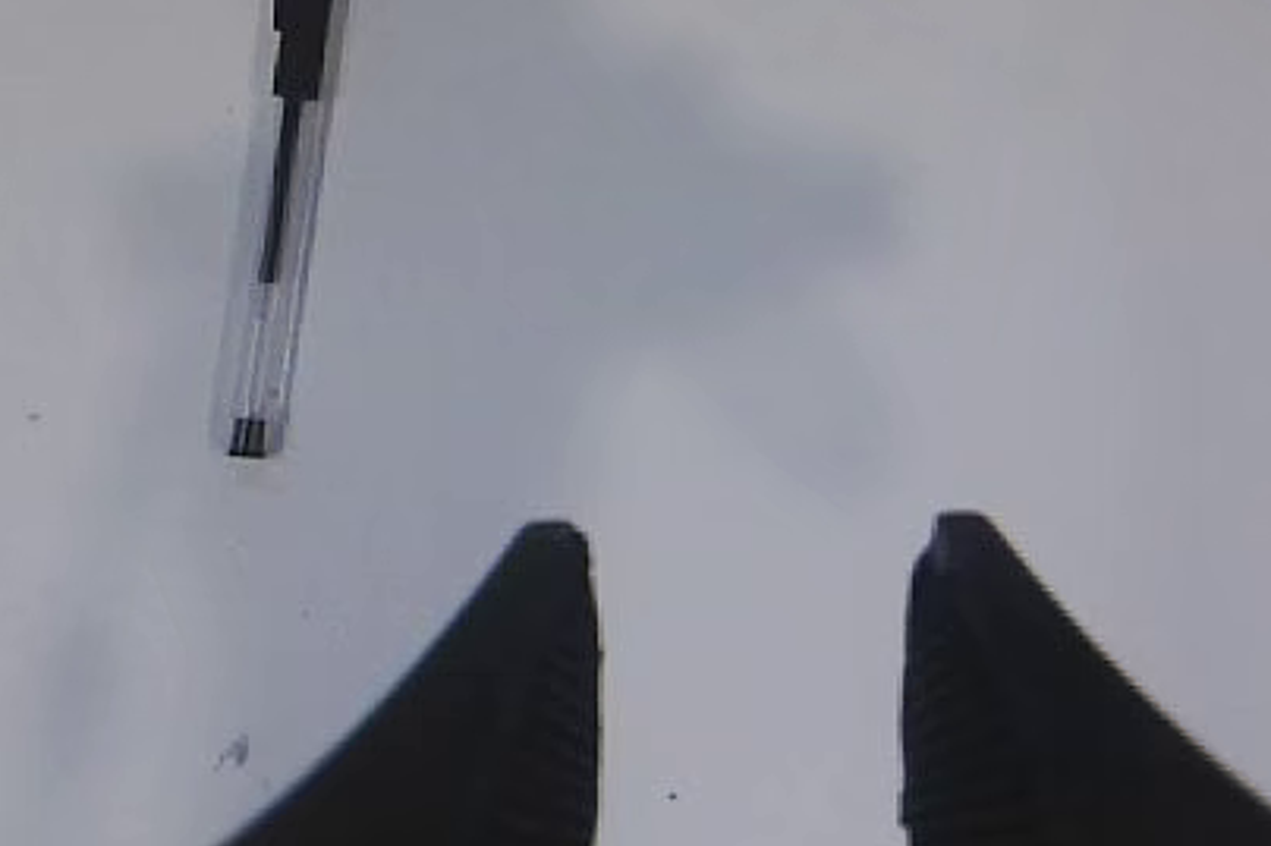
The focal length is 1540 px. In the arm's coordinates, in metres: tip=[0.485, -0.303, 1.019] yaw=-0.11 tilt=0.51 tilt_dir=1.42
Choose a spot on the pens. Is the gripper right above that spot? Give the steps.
Pens: at (287, 124)
Where the gripper would land: (700, 432)
Error right in the image ≈ -0.095 m
Error up in the image ≈ 0.071 m
Image right, in the arm's axes = (cos(yaw), sin(yaw)) = (cos(-0.11), sin(-0.11)) = (0.994, -0.110)
Image up, in the arm's axes = (-sin(yaw), cos(yaw)) = (0.110, 0.994)
Move = error right * image right + error up * image up = -0.095 * (0.994, -0.110) + 0.071 * (0.110, 0.994) = (-0.087, 0.081) m
New position = tip + move = (0.485, -0.303) + (-0.087, 0.081) = (0.398, -0.222) m
Length of the move = sqrt((-0.087)^2 + 0.081^2) = 0.119 m
Lined up (within 0.02 m)? 0.119 >= 0.02, so no
